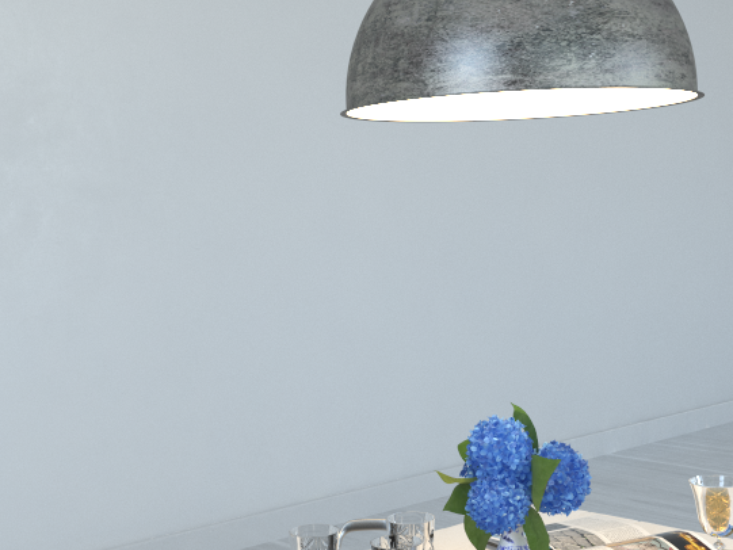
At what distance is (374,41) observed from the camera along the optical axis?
1862mm

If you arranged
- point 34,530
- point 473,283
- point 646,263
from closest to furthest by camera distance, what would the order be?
point 34,530 < point 473,283 < point 646,263

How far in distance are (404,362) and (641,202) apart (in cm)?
206

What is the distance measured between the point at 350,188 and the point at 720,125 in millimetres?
3088

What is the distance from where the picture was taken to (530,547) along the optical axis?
202cm

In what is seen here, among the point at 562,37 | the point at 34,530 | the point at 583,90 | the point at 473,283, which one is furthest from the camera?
the point at 473,283

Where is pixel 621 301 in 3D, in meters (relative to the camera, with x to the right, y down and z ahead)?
(1.46, 0.15, 6.93)

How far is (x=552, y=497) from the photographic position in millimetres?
2019

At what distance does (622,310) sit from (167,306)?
303 cm

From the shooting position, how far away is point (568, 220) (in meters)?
6.62

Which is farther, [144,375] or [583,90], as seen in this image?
[144,375]

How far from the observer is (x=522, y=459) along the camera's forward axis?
203cm

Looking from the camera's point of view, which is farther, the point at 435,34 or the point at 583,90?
the point at 583,90

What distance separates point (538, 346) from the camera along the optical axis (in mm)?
6467

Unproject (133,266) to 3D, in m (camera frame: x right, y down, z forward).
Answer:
(-0.94, -0.04, 4.86)

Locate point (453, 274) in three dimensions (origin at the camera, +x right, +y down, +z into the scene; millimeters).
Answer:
(436, -5, 6043)

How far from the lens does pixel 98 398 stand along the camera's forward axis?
4765mm

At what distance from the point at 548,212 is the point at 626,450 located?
1.48m

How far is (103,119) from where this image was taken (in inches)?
187

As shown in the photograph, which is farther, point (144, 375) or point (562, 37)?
point (144, 375)

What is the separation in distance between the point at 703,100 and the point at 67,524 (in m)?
4.74

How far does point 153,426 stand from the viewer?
493 cm

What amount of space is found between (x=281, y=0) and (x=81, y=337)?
175 cm
